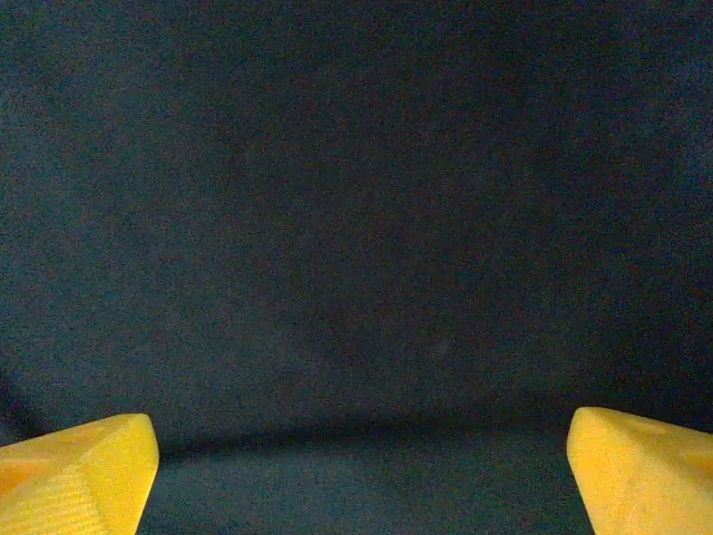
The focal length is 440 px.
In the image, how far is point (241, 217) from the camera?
12.9 cm

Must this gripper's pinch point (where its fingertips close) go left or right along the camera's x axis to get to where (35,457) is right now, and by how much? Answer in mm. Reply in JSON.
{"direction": "left", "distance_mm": 55}

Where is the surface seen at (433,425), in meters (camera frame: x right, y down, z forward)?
(0.022, 0.046, 0.128)

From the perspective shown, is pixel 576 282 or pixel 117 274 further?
pixel 117 274

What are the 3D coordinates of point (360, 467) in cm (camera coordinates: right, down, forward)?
(0.1, 6.8, 14.8)

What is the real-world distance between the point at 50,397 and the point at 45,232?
113 mm

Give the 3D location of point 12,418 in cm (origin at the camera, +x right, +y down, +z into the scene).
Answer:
(-21.9, 9.5, 27.3)

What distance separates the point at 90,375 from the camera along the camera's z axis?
0.675ft

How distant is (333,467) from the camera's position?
0.154 m

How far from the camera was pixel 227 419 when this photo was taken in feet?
0.557

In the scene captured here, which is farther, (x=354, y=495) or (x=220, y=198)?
(x=354, y=495)

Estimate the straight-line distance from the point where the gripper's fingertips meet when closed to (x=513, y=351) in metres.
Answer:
0.043

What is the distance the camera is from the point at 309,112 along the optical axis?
0.107 m

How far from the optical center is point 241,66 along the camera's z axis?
11.1 centimetres

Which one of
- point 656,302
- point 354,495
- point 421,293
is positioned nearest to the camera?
point 656,302

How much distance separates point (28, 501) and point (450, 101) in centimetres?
10.0

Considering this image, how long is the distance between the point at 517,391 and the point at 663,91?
0.074 metres

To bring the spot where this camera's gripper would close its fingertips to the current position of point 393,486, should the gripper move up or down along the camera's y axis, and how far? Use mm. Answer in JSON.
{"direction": "down", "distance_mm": 38}

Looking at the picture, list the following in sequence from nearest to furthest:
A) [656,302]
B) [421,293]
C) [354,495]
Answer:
[656,302] → [421,293] → [354,495]

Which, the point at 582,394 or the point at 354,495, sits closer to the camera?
the point at 582,394

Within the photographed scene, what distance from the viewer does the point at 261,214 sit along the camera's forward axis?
0.125 m

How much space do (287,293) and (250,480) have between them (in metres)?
0.098

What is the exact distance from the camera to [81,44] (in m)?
0.131

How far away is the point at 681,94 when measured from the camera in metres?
0.076

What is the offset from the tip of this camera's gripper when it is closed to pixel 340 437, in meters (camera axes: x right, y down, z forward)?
(-0.007, 0.022, 0.054)

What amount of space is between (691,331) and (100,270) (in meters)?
0.188

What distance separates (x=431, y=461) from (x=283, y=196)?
9.2 cm
